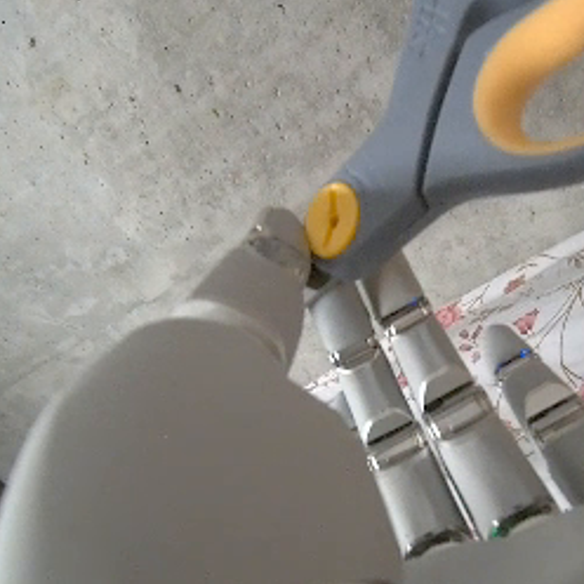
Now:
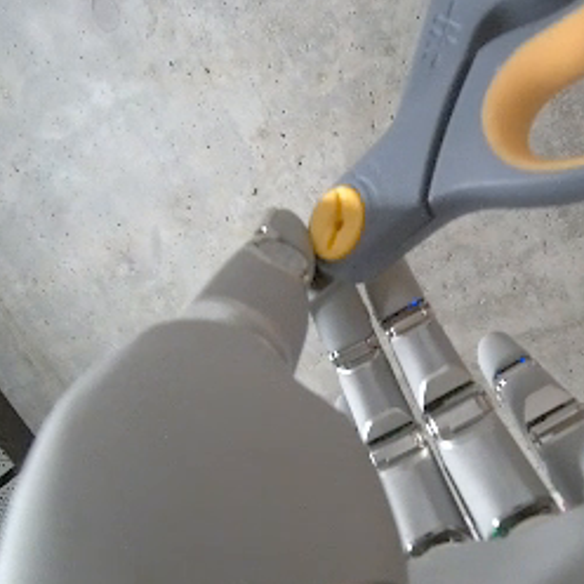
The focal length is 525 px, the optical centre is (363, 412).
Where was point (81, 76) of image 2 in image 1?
out of view
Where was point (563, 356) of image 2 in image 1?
hidden
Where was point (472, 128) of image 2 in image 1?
moved
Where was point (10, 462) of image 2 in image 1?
out of view
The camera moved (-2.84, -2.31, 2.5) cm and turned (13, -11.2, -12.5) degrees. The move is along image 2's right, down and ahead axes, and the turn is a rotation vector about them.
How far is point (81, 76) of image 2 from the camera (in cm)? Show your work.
Match in image 1: out of view, so can't triangulate
Depth ≈ 83.4 cm
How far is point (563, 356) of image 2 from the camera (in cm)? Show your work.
Match in image 1: hidden, so can't triangulate
Depth ≈ 84.3 cm
